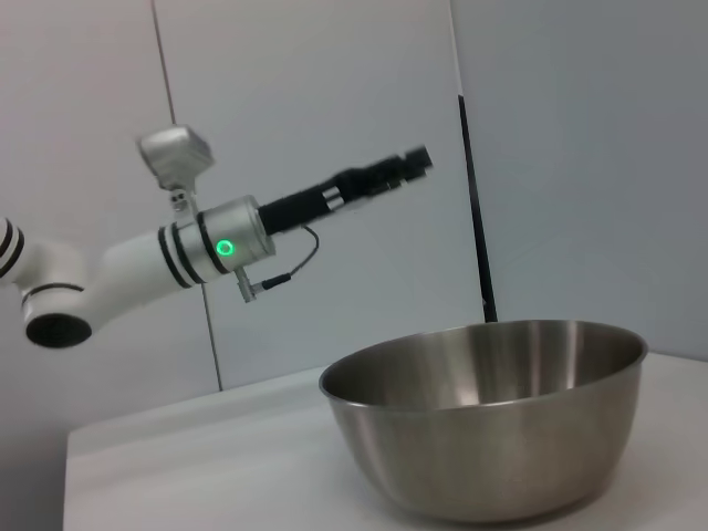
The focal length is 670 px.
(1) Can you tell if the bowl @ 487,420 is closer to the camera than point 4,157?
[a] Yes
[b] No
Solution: a
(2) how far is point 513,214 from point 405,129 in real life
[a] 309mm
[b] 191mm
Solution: b
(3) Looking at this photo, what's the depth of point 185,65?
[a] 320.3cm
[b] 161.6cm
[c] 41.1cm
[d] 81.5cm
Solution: d
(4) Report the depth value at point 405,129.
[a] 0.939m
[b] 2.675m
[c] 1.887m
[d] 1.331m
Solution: a
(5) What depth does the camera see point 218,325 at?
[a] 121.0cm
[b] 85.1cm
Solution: b
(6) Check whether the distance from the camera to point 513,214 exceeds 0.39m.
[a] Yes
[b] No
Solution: a
